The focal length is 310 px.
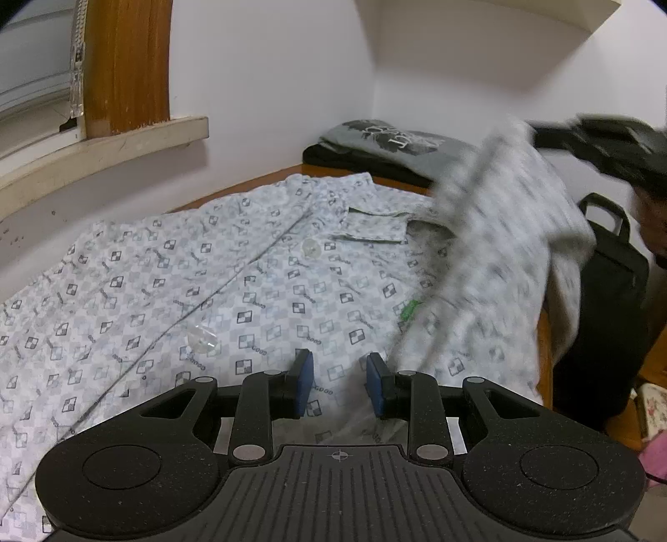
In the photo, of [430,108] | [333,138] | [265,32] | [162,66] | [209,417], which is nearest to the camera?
[209,417]

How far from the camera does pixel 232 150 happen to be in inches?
15.72

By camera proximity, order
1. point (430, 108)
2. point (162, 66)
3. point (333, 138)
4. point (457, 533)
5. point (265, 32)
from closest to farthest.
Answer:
point (457, 533)
point (162, 66)
point (265, 32)
point (333, 138)
point (430, 108)

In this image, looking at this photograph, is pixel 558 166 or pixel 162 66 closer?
pixel 162 66

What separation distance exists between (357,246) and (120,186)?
26.8 centimetres

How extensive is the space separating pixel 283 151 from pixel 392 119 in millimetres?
383

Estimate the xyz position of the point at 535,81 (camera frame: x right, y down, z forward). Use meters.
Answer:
(0.450, -0.466, 0.494)

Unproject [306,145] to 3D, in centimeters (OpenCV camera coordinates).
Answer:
(-6.5, -26.2, 54.6)

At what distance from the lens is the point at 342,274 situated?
0.236m

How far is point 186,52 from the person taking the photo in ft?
0.848

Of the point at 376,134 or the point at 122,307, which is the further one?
the point at 376,134

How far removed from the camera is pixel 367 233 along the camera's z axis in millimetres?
295

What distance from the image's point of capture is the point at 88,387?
119mm

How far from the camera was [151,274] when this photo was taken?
206 millimetres

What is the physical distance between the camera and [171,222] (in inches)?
10.75

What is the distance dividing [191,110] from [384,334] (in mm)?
347

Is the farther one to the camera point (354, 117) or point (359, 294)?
point (354, 117)

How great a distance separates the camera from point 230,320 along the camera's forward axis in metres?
0.181

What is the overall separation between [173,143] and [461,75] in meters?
0.656

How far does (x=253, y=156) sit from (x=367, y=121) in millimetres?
340

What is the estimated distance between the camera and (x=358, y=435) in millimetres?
125

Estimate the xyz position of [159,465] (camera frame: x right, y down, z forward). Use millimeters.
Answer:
(-38, 38, 49)

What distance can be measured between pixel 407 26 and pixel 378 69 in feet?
0.488
